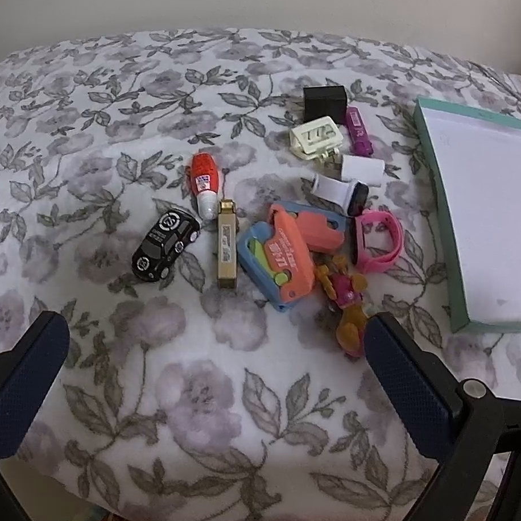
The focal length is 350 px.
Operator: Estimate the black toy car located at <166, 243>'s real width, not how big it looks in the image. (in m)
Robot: The black toy car located at <166, 243> is roughly 0.034 meters across.
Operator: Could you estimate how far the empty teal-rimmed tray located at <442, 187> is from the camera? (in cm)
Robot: Relative to the camera, the empty teal-rimmed tray located at <442, 187> sits at a depth of 28.8 centimeters.
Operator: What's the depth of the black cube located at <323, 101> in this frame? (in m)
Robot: Looking through the camera, the black cube located at <323, 101> is about 0.375 meters away.
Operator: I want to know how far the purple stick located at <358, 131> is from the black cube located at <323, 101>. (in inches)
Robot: The segment joining the purple stick located at <358, 131> and the black cube located at <323, 101> has a length of 2.1 inches.
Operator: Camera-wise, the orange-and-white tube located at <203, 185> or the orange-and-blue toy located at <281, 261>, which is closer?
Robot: The orange-and-white tube located at <203, 185> and the orange-and-blue toy located at <281, 261> differ in depth, and the closer of them is the orange-and-blue toy.
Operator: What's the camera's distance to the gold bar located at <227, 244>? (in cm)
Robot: Relative to the camera, the gold bar located at <227, 244> sits at a depth of 29.3 centimeters.
